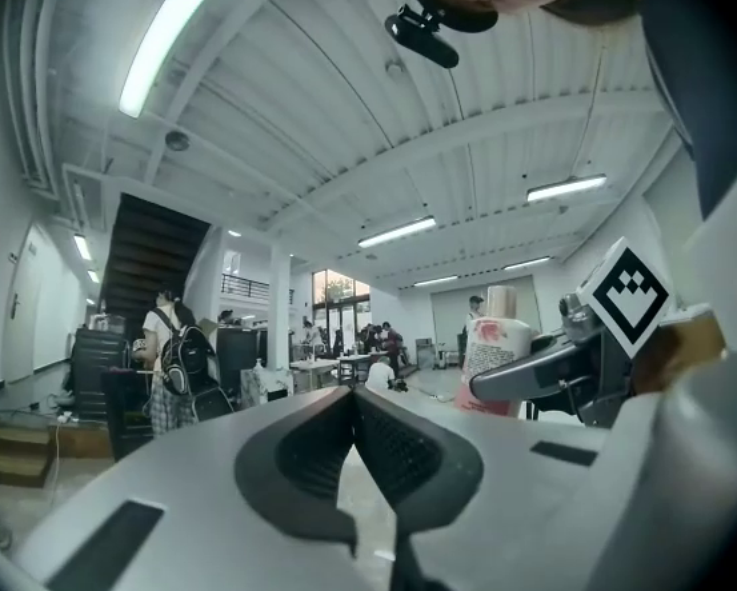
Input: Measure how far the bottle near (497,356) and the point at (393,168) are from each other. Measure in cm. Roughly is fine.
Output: 218
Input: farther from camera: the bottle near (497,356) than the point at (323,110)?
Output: No.
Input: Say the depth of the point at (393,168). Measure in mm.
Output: 1877
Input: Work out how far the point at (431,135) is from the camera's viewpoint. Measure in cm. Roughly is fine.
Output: 163
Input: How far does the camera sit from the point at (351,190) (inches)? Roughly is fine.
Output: 84
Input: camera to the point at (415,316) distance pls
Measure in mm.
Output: 5501
